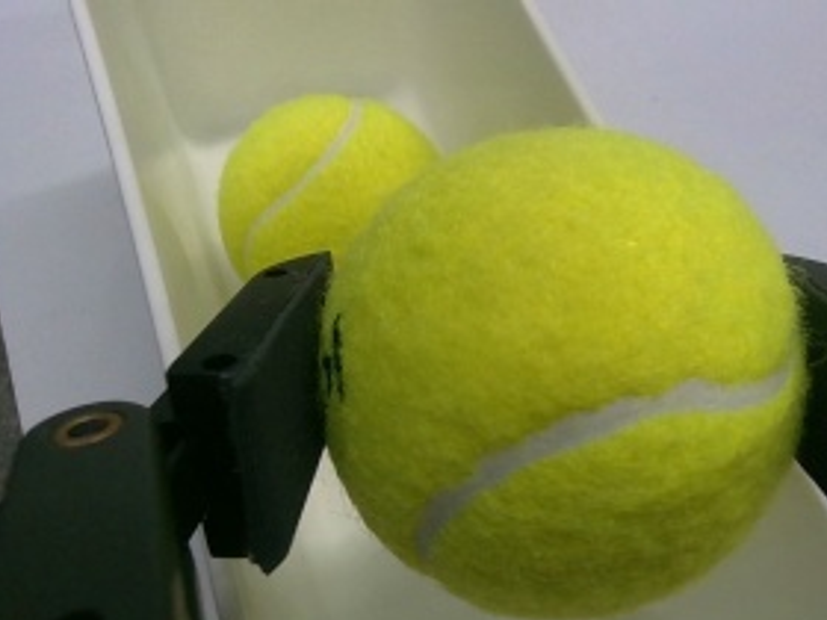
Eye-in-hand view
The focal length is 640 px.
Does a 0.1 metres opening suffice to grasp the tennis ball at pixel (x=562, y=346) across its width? yes
